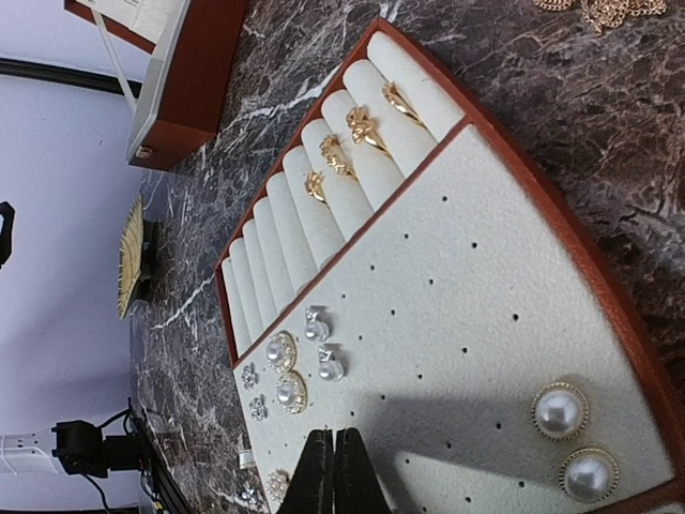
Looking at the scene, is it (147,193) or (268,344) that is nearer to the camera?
(268,344)

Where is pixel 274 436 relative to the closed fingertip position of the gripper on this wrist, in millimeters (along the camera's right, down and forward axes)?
(-23, 18, 37)

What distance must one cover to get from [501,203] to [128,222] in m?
0.617

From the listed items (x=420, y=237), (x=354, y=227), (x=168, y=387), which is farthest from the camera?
(x=168, y=387)

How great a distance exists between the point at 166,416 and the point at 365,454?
39.1 cm

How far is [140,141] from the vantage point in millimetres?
329

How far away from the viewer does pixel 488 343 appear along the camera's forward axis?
7.1 centimetres

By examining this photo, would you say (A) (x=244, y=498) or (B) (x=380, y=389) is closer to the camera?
(B) (x=380, y=389)

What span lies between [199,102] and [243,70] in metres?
0.048

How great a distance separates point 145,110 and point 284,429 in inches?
19.00

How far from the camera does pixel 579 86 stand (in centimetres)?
7.6

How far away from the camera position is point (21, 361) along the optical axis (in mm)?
544

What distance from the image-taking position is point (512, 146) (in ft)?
0.234

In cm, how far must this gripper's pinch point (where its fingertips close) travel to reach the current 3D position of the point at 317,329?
3.6

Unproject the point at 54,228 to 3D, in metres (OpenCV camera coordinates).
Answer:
(-0.593, -0.063, 0.624)

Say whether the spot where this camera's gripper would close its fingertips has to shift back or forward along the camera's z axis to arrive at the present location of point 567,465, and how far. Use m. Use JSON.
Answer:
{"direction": "back", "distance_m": 0.041}

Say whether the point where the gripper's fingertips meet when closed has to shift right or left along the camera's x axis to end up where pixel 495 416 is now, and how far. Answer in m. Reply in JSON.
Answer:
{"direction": "right", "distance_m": 0.034}

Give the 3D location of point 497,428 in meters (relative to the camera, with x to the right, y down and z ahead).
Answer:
(0.035, 0.036, 0.067)

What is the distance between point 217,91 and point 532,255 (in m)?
0.307

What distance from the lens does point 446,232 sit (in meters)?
0.083

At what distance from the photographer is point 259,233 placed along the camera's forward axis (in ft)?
0.519

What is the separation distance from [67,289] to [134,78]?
0.512 metres

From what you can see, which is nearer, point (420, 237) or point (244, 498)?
point (420, 237)

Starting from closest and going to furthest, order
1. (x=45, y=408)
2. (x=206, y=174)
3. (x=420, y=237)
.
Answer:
1. (x=420, y=237)
2. (x=206, y=174)
3. (x=45, y=408)

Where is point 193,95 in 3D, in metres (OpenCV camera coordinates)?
(-0.121, -0.140, 0.281)

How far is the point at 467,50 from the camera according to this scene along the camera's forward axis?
4.17 inches

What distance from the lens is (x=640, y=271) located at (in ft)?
0.207
